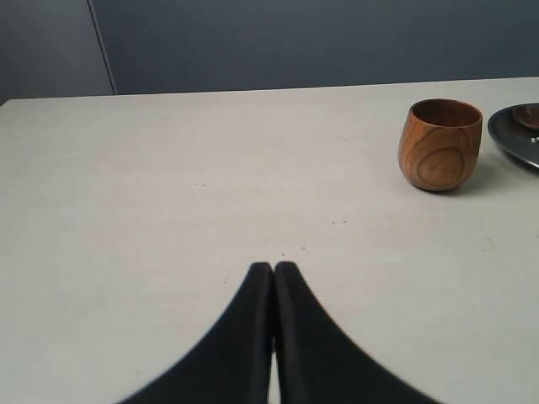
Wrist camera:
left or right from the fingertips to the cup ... right
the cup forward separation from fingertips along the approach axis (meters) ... 0.274
